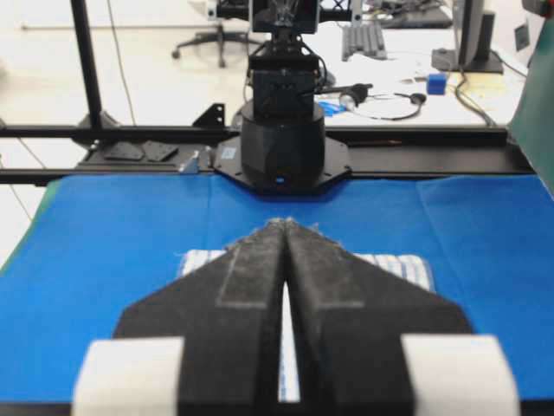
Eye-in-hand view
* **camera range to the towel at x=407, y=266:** 62.9 centimetres.
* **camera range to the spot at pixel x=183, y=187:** 81.4 centimetres.
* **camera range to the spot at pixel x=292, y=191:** 76.8 centimetres.
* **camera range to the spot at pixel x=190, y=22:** 389.0 centimetres.
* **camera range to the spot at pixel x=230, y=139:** 90.9 centimetres.
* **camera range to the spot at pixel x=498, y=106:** 109.5 centimetres.
